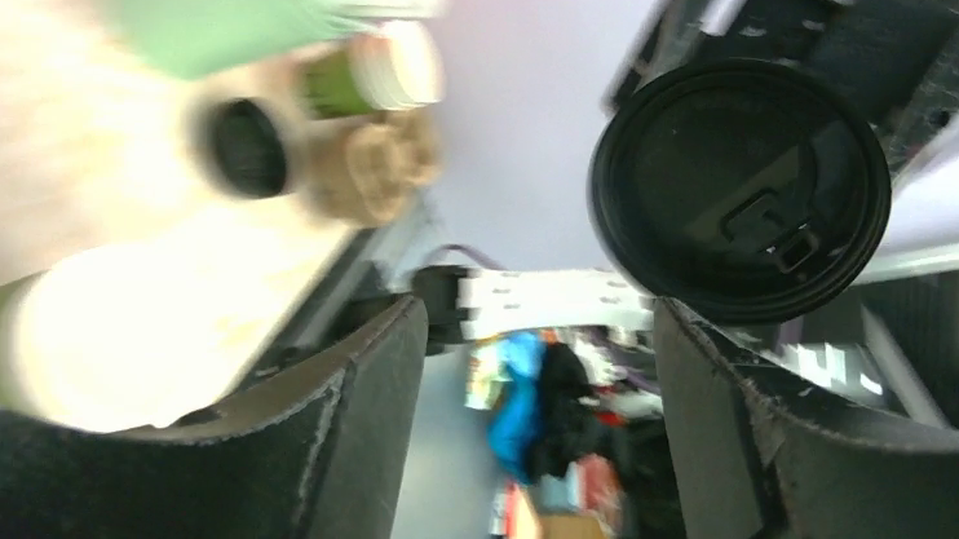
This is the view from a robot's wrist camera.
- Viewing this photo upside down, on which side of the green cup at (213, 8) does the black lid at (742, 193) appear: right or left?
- left
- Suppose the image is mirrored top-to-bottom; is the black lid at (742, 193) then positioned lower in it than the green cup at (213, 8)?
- no
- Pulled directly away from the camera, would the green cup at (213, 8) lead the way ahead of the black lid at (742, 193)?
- yes
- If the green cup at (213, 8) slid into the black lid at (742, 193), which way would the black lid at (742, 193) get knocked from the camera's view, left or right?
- right
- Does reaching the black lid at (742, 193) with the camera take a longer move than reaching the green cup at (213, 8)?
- no
